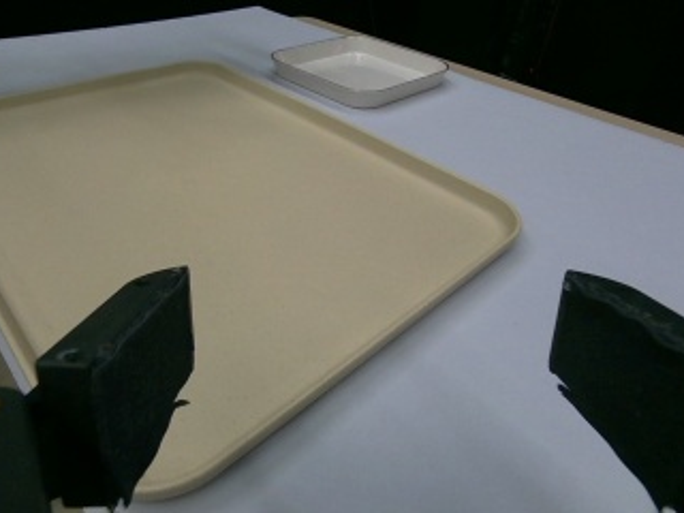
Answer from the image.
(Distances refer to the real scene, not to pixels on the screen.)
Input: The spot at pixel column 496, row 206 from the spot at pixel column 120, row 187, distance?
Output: About 24.9 centimeters
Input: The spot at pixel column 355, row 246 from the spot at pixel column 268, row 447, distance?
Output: About 13.0 centimeters
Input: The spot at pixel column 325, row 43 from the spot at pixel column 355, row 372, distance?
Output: About 45.3 centimeters
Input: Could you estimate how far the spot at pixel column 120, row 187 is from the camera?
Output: About 30.7 centimeters
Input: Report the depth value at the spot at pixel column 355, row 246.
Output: About 27.5 centimeters
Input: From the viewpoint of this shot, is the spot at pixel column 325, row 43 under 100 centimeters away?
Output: Yes
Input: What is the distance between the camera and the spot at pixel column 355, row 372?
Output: About 21.1 centimeters
